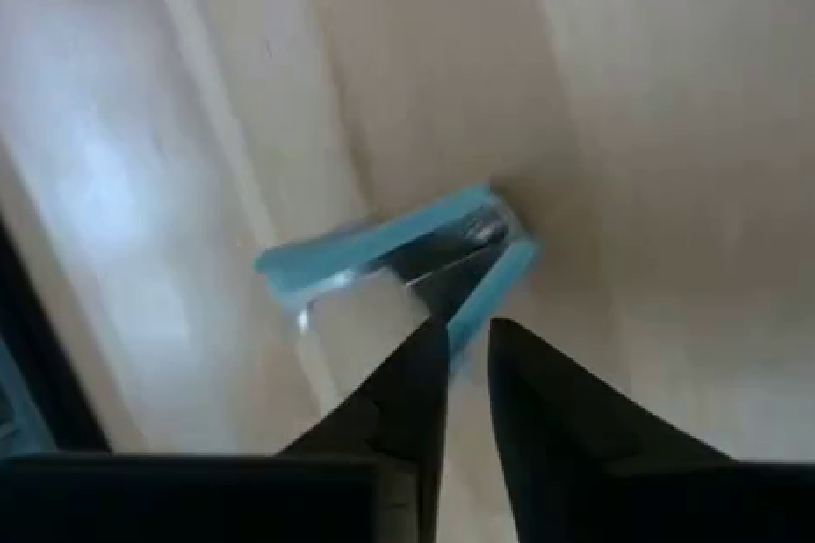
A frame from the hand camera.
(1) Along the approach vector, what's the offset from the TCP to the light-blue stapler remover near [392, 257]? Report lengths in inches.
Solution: The light-blue stapler remover near [392, 257]: 0.6 in.
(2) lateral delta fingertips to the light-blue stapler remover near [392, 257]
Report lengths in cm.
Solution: That's 1.4 cm to the left.
